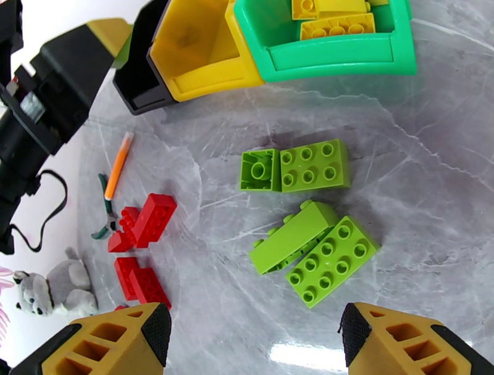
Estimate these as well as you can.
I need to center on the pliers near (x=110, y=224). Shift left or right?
Left
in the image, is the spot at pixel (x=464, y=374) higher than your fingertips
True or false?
False
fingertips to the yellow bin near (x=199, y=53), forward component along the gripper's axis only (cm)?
26 cm
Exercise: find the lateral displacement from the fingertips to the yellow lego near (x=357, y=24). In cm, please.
8 cm to the right
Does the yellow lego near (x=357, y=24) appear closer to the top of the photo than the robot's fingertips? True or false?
True
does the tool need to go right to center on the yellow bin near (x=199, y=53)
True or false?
False
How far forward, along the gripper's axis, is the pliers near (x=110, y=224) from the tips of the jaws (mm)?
271 mm
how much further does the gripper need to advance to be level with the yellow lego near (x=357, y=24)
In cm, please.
13 cm
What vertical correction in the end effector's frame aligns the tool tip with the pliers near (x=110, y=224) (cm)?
16 cm down
